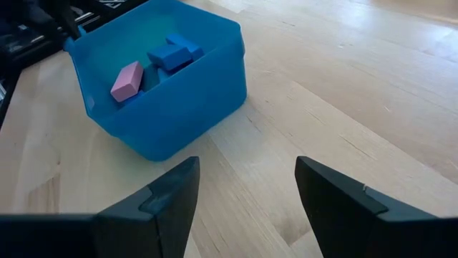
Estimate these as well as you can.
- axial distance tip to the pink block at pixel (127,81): 0.148 metres
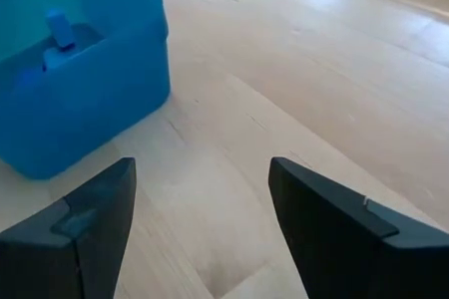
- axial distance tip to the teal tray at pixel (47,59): 0.169 metres
